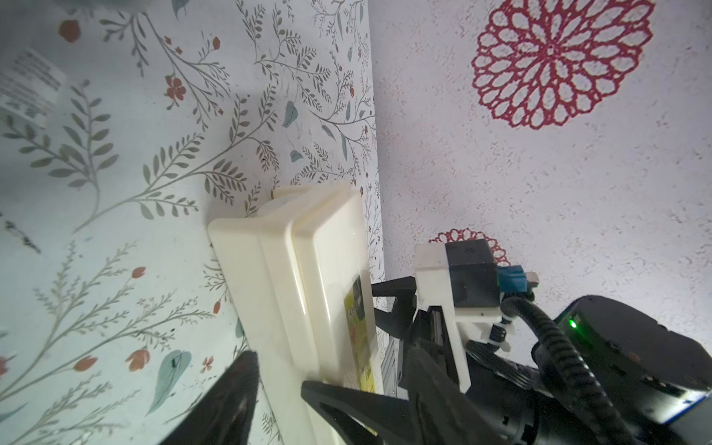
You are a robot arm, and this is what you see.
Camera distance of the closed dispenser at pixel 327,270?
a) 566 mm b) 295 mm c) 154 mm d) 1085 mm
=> c
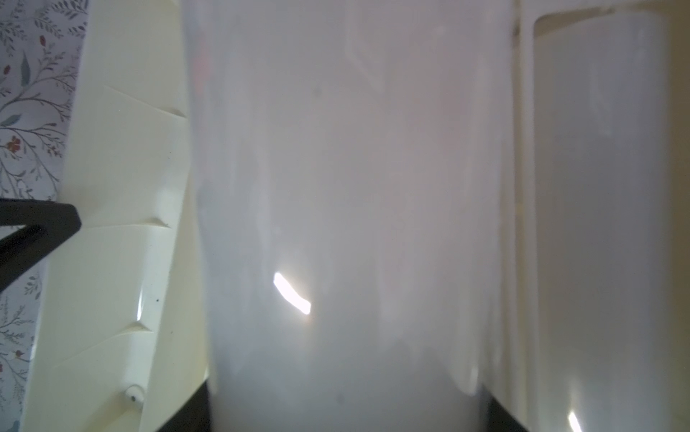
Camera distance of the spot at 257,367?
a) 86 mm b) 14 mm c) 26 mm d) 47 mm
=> a
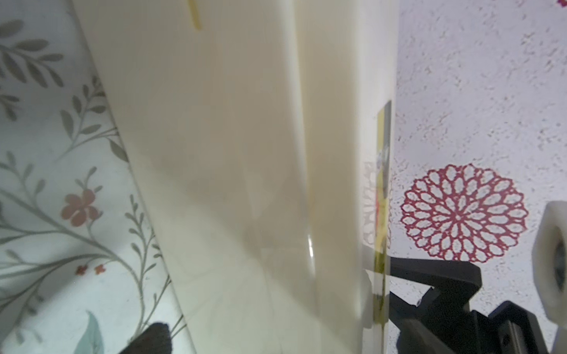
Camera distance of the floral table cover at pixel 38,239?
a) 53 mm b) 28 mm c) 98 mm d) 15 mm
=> c
